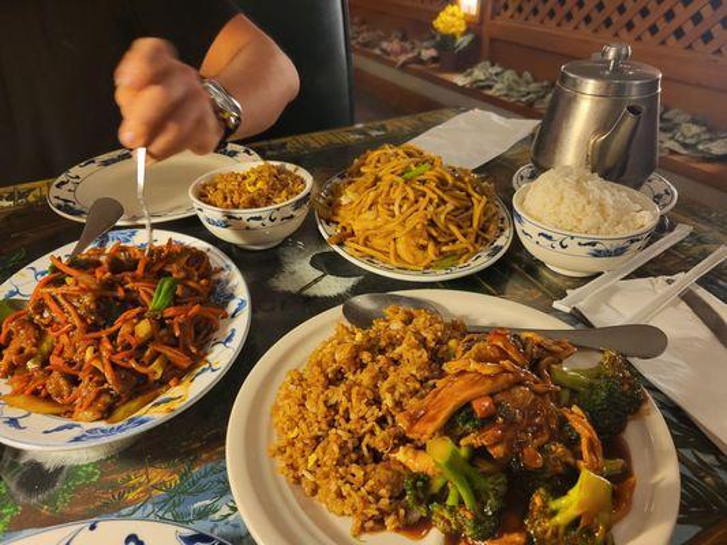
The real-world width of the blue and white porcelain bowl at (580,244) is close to 10.3 centimeters.
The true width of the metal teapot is 12.1 centimeters.
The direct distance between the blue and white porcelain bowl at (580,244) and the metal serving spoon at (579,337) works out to 10.4 centimeters.
